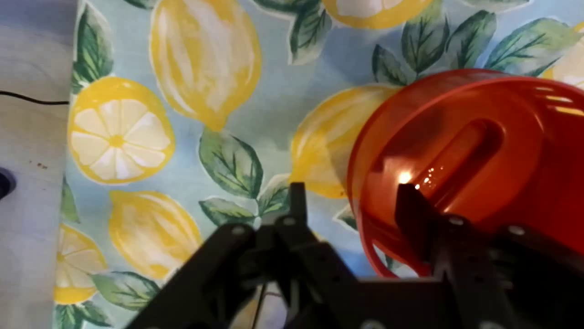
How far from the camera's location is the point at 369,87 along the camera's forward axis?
20.5 cm

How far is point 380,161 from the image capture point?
0.212 meters

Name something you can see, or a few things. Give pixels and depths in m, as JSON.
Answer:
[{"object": "red lid", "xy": [511, 168], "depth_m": 0.202}]

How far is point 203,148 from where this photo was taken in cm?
22.5

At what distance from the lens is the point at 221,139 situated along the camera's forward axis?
222 mm

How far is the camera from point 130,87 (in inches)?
8.54

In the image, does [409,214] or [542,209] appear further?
[542,209]

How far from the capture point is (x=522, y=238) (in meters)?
0.113

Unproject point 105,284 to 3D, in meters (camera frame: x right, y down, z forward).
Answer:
(-0.149, 0.095, 0.266)

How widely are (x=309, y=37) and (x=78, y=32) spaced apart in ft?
0.478

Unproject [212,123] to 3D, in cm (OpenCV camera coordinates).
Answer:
(-5.3, -2.7, 21.9)

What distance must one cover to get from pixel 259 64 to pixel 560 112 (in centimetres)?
16.9

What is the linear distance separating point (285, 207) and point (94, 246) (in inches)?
6.00

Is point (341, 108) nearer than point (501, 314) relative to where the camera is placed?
No

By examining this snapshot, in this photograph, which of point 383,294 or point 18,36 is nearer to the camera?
point 383,294

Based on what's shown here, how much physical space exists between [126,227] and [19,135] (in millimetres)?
1121

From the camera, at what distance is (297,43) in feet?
0.660

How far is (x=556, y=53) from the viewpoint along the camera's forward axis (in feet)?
0.630
